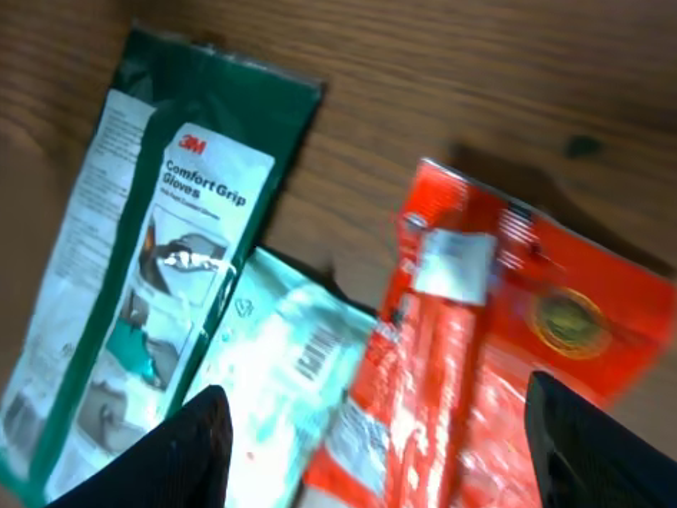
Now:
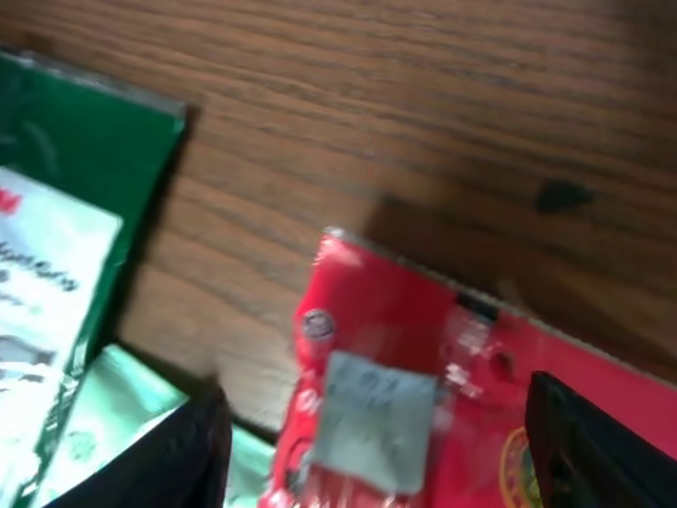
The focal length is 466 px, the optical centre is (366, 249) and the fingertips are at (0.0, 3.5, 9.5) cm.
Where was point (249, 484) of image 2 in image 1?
[357, 335]
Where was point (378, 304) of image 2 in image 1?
[454, 207]
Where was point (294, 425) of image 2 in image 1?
[397, 281]
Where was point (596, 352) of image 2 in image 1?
[600, 247]
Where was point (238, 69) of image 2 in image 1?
[357, 57]
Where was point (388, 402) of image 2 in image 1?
[466, 252]
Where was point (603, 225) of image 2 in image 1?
[611, 167]
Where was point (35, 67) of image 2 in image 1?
[215, 55]
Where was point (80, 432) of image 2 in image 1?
[243, 299]
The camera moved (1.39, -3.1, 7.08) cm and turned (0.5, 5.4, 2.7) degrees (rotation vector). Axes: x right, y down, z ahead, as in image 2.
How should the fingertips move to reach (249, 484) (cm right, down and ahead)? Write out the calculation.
In image 1: (357, 335)
Lens distortion: small
With the camera's turn undone = (357, 335) rotated by (-0.5, -5.4, -2.7) degrees = (317, 341)
Parallax in y = 341 − 484 = -143 px
Pixels from centre = 341 − 249 = 92 px
Depth = (focal length × move down − pixels from centre × move ahead) ÷ parallax = (466 × (-3.1) − 92 × 7.08) ÷ (-143) = (-1444.6 − 651.36) ÷ (-143) = -2095.96 ÷ (-143) = 14.7 cm
Right of the camera = (x − centre x) × depth ÷ focal length = (249 − 366) × 14.7 ÷ 466 = -3.7 cm
Down from the camera = (y − centre y) × depth ÷ focal length = (484 − 249) × 14.7 ÷ 466 = 7.4 cm
From the fingertips = (right, down, depth) − fingertips = (-3.7, 7.4, 14.7) − (0.0, 3.5, 9.5) = (-3.7, 3.9, 5.2) cm
Is that point where the fingertips would close? no
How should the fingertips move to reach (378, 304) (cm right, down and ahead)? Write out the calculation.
In image 1: (454, 207)
Lens distortion: small
With the camera's turn undone = (454, 207) rotated by (-0.5, -5.4, -2.7) degrees = (407, 209)
Parallax in y = 209 − 304 = -95 px
Pixels from centre = 209 − 249 = -40 px
Depth = (focal length × move down − pixels from centre × move ahead) ÷ parallax = (466 × (-3.1) − (-40) × 7.08) ÷ (-95) = (-1444.6 − (-283.2)) ÷ (-95) = -1161.4 ÷ (-95) = 12.2 cm
Right of the camera = (x − centre x) × depth ÷ focal length = (378 − 366) × 12.2 ÷ 466 = 0.3 cm
Down from the camera = (y − centre y) × depth ÷ focal length = (304 − 249) × 12.2 ÷ 466 = 1.4 cm
From the fingertips = (right, down, depth) − fingertips = (0.3, 1.4, 12.2) − (0.0, 3.5, 9.5) = (0.3, -2.1, 2.7) cm
Is that point where the fingertips would close? no
